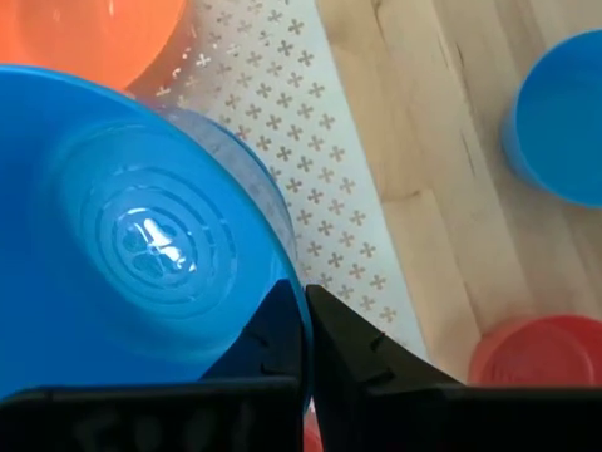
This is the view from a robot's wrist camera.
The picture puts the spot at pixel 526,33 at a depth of 331 mm.
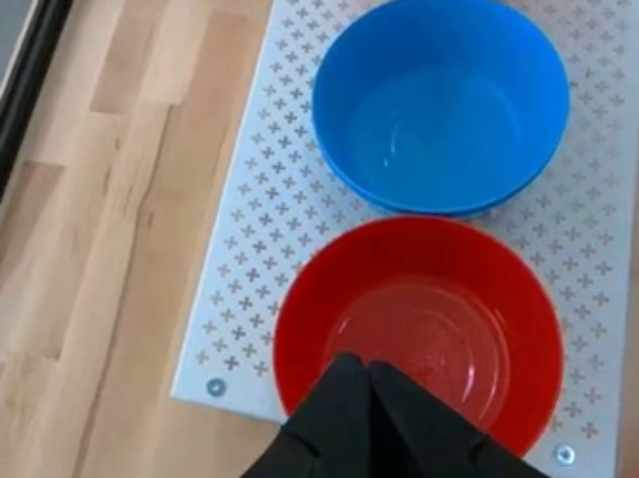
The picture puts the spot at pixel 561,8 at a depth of 363 mm.
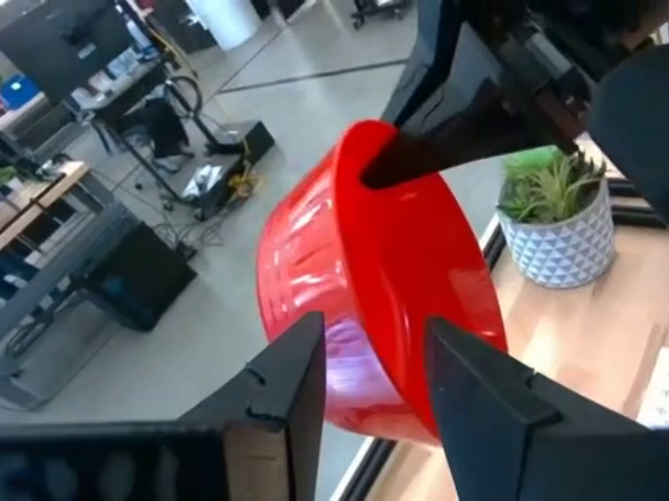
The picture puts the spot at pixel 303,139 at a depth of 3385 mm.
